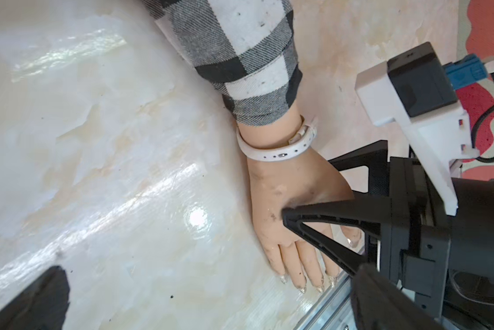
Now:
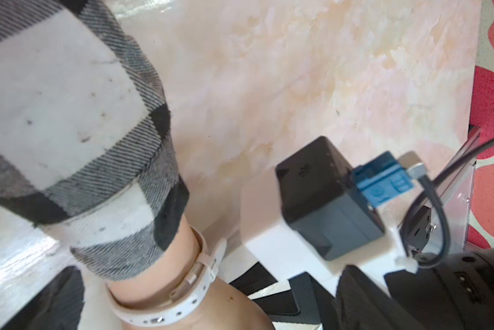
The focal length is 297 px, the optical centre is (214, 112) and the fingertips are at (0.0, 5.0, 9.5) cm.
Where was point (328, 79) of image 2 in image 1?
[332, 56]
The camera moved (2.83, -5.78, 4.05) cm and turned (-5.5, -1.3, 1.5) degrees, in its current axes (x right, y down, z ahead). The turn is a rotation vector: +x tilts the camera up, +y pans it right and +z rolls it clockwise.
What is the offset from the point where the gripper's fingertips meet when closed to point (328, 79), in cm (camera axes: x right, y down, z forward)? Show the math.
Same point in image 1: (332, 56)
Lens distortion: small
With the camera's turn undone = (332, 56) rotated by (5.5, 1.3, -1.5) degrees = (341, 22)
Parallax in y = 22 - 79 = -57 px
Pixels from centre = 22 - 112 = -90 px
Depth = (focal length * move down - pixels from centre * move ahead) / parallax = (297 * (-5.78) - (-90) * 4.05) / (-57) = (-1716.66 - (-364.5)) / (-57) = -1352.16 / (-57) = 23.7 cm
Right of the camera: about 9.0 cm
Down from the camera: about -2.5 cm
Offset = (right, down, depth) - fingertips = (9.0, -2.5, 23.7) - (0.0, 5.0, 9.5) = (9.0, -7.5, 14.2) cm
Between the fingers? no
